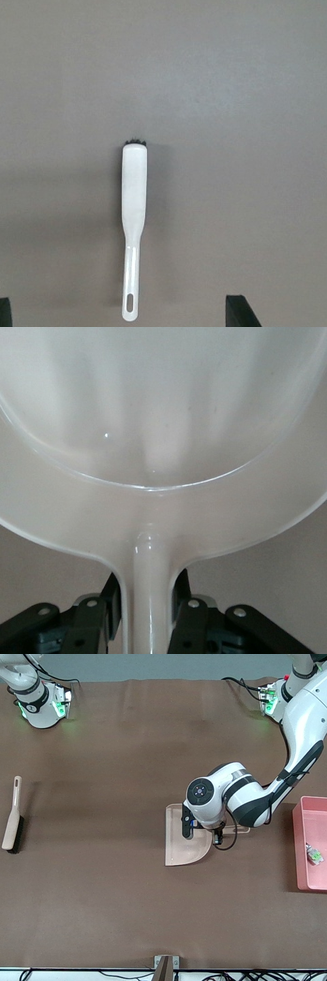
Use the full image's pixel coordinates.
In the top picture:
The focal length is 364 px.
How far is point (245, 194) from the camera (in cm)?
61.5
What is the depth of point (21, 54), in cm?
58.9
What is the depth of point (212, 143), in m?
0.605
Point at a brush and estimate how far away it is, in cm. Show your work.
Position in the image: (134, 197)
Edge pixels: (134, 143), (134, 319)
Apparent span = 319 - 143 = 176 px
Actual span ~ 28.1 cm
Depth = focal length * actual span / apparent span = 364 * 28.1 / 176 = 58.1 cm
